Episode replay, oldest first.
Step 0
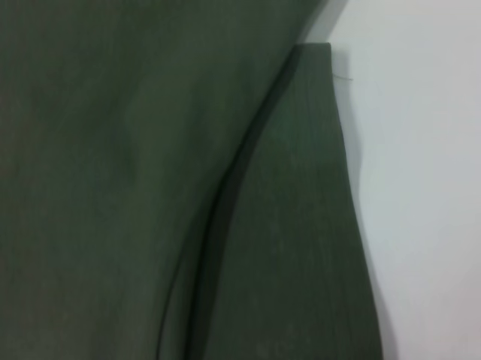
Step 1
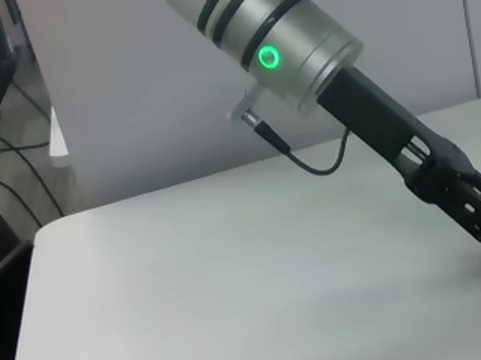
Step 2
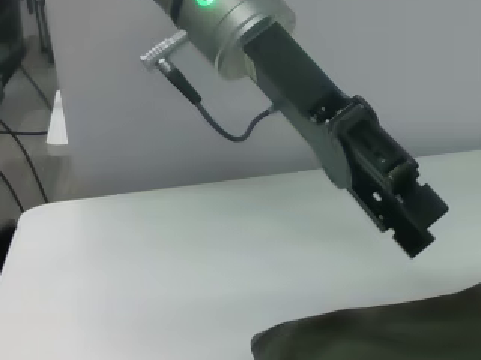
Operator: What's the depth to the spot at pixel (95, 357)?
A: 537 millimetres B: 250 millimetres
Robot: A: 537 millimetres
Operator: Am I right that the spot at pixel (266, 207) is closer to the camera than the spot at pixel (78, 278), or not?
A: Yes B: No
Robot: B: No
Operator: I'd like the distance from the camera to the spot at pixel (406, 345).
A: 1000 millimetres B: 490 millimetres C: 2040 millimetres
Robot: B: 490 millimetres
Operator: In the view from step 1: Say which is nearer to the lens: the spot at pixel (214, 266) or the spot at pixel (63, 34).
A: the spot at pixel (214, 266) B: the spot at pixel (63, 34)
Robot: A: the spot at pixel (214, 266)
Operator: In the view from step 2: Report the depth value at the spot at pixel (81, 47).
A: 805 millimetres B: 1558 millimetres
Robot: A: 805 millimetres
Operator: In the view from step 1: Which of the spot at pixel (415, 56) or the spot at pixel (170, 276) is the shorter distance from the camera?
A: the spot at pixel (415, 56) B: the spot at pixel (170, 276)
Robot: B: the spot at pixel (170, 276)
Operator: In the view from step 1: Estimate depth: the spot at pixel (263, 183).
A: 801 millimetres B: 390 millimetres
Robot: A: 801 millimetres
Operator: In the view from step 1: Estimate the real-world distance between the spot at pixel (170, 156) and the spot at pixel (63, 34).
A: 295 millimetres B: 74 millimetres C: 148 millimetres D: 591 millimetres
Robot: C: 148 millimetres
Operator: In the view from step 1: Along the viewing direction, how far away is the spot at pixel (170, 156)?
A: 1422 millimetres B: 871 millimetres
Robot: B: 871 millimetres
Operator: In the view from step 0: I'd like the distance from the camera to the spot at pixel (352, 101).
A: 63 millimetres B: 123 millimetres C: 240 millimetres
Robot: C: 240 millimetres
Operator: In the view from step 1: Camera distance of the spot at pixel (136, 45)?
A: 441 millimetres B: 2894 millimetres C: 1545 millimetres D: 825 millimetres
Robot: D: 825 millimetres
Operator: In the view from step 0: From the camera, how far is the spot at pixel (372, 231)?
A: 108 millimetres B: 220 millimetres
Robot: B: 220 millimetres
